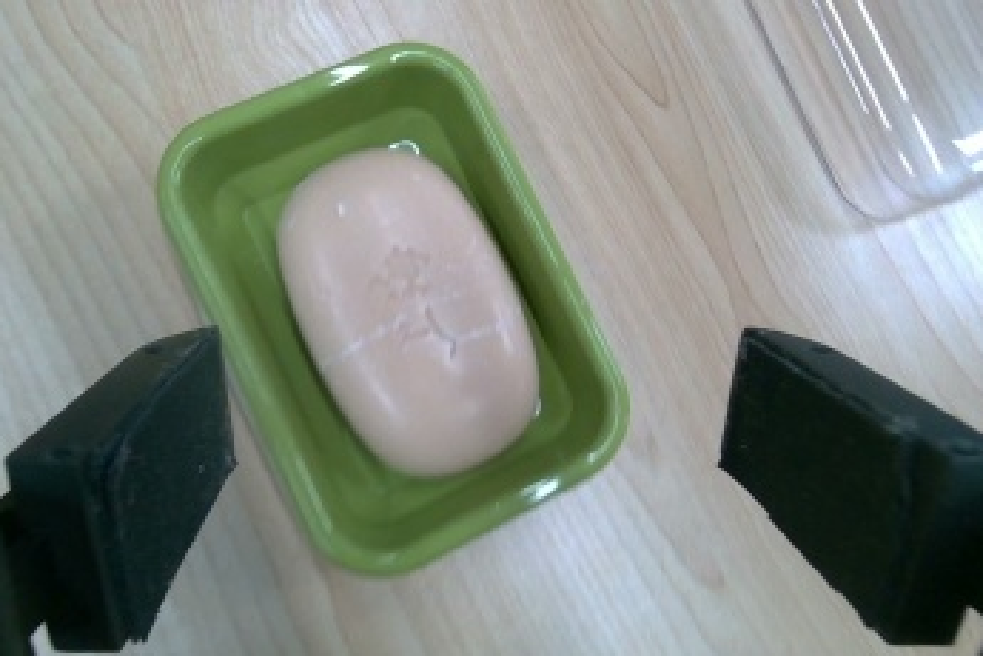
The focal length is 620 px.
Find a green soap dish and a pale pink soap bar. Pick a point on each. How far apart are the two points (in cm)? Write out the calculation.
Green soap dish: pixel (400, 98), depth ~ 18.2 cm
Pale pink soap bar: pixel (406, 300), depth ~ 15.7 cm
Offset in the image plane ~ 6.1 cm
Depth offset = 18.2 - 15.7 = 2.5 cm
Distance = sqrt(offset in the image plane**2 + depth offset**2) = sqrt(6.1**2 + 2.5**2) = 6.6 cm
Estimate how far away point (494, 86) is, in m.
0.21
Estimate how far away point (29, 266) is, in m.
0.19
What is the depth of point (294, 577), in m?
0.18
